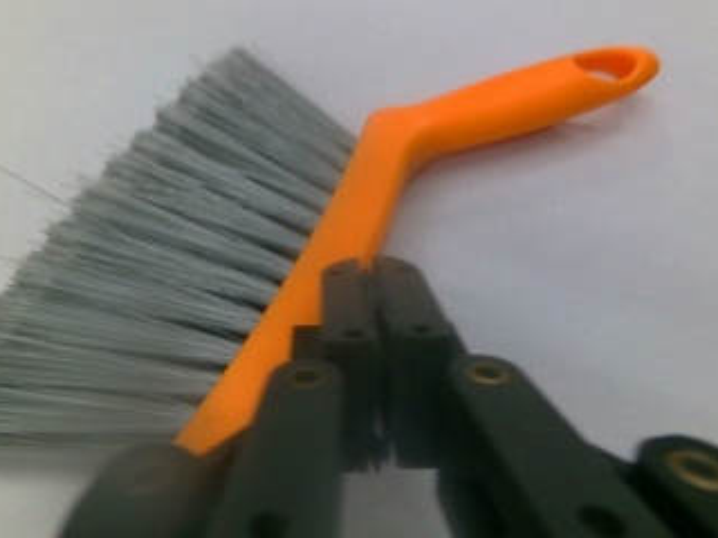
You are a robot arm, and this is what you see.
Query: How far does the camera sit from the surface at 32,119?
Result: 15.4 cm
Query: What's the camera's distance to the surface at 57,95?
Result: 16.2 cm
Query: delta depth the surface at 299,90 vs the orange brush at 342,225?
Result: 5.6 cm
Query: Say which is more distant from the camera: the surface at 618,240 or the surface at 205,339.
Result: The surface at 618,240
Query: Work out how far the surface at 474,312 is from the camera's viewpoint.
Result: 13.4 cm
